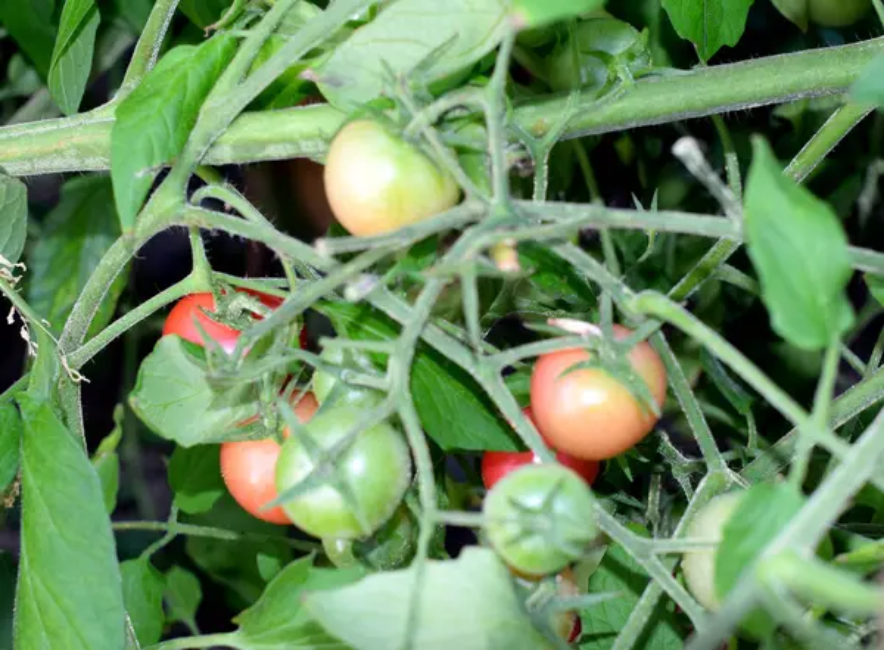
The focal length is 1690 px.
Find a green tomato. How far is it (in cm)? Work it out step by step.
Pixel: (707, 557)
Opposite edges: (685, 577), (744, 493)
Span in pixels = sqrt((744 - 685)^2 + (577 - 493)^2) = 103 px
Actual span ≈ 2.5 cm
Depth = focal length * actual span / span in pixels = 1690 * 2.5 / 103 = 41.0 cm
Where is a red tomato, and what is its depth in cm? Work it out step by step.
Pixel: (212, 327)
Opposite edges: (165, 322), (305, 329)
Span in pixels = sqrt((305 - 165)^2 + (329 - 322)^2) = 140 px
Actual span ≈ 4.1 cm
Depth = focal length * actual span / span in pixels = 1690 * 4.1 / 140 = 49.5 cm
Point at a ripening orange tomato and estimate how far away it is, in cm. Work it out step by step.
Pixel: (594, 401)
Opposite edges: (534, 410), (665, 391)
Span in pixels = sqrt((665 - 534)^2 + (410 - 391)^2) = 132 px
Actual span ≈ 3.4 cm
Depth = focal length * actual span / span in pixels = 1690 * 3.4 / 132 = 43.5 cm
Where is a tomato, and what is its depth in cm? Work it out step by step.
Pixel: (382, 180)
Opposite edges: (326, 158), (450, 207)
Span in pixels = sqrt((450 - 326)^2 + (207 - 158)^2) = 133 px
Actual span ≈ 3.2 cm
Depth = focal length * actual span / span in pixels = 1690 * 3.2 / 133 = 40.7 cm
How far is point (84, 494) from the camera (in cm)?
46.4
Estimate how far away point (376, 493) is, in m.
0.415
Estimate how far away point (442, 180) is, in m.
0.416
